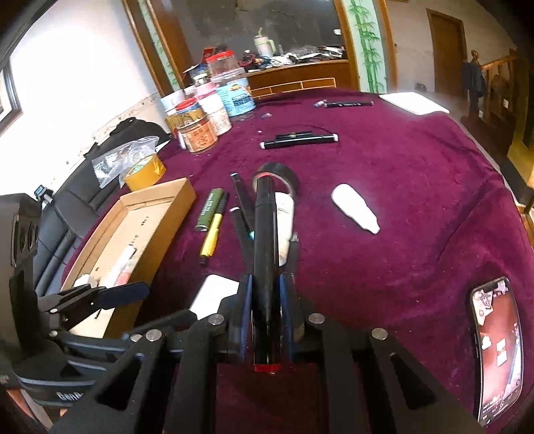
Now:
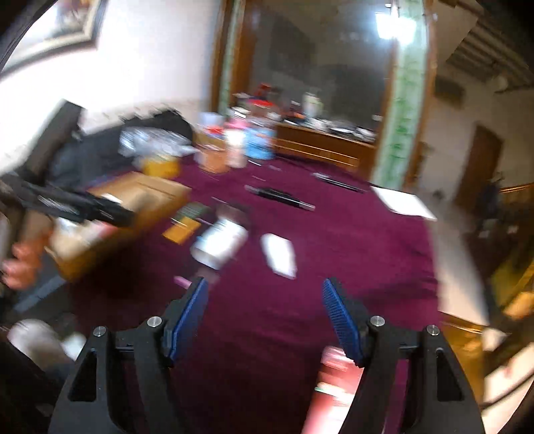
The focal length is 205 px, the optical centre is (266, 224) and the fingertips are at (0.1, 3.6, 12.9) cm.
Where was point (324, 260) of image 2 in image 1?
[392, 191]
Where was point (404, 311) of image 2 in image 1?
[497, 220]
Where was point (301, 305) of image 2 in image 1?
[414, 259]
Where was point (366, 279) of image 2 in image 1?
[446, 197]
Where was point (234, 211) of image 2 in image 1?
[263, 179]
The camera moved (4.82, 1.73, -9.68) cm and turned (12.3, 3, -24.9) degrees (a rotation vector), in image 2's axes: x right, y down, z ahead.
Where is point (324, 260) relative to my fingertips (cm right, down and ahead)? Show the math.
Same point in image 1: (392, 191)
Lens distortion: too large to triangulate
Estimated depth ~ 32.8 cm
Right of the camera ~ 9.7 cm
Down from the camera ~ 5.9 cm
From the fingertips = (right, down, depth) - fingertips = (9.7, 5.9, 32.8) - (0.1, 3.6, 12.9) = (9.6, 2.3, 19.9) cm
Between the fingers? no
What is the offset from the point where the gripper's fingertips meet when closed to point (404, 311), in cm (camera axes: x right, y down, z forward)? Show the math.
Same point in image 1: (497, 220)
Lens distortion: too large to triangulate
Estimated depth ~ 23.1 cm
Right of the camera ~ 20.3 cm
Down from the camera ~ 12.9 cm
From the fingertips = (right, down, depth) - fingertips = (20.3, 12.9, 23.1) - (0.1, 3.6, 12.9) = (20.2, 9.3, 10.2) cm
Between the fingers? no
